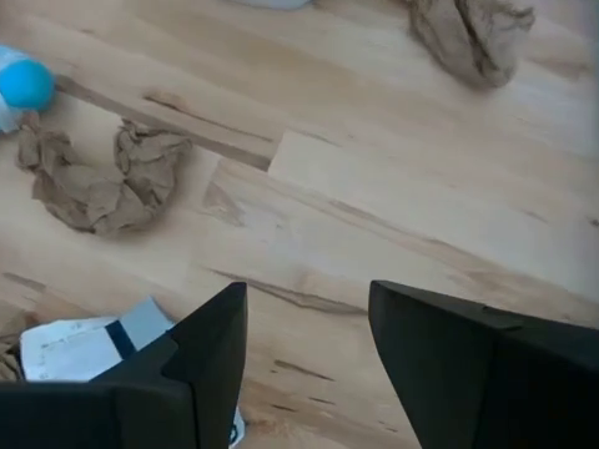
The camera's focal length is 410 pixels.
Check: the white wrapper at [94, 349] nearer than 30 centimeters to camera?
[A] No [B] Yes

B

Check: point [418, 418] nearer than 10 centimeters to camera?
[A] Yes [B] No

A

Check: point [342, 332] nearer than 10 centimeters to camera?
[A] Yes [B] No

B

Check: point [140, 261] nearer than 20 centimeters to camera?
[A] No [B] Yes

A

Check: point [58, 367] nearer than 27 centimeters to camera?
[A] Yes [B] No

A

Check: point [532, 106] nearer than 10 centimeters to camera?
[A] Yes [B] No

B

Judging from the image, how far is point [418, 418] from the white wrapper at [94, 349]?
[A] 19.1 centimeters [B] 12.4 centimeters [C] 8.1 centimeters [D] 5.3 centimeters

A

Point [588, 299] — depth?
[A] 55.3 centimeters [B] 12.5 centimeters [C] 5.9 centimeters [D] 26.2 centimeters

D

